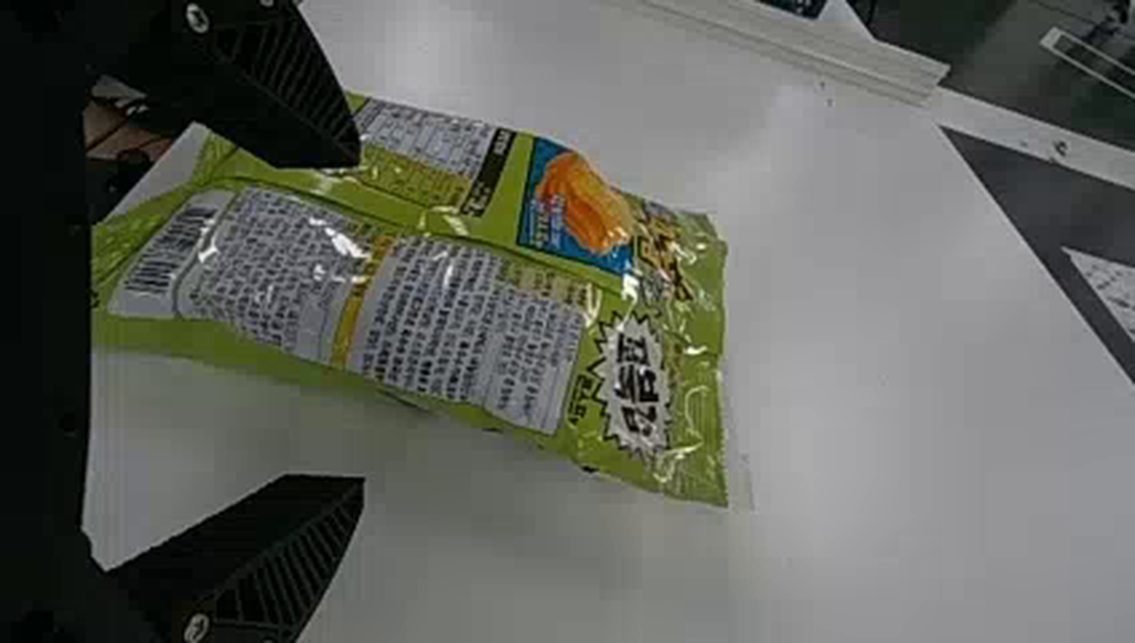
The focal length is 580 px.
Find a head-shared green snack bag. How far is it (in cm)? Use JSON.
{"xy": [451, 277], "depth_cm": 20.0}
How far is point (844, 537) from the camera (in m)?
0.245
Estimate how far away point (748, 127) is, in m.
0.481
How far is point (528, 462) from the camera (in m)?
0.225
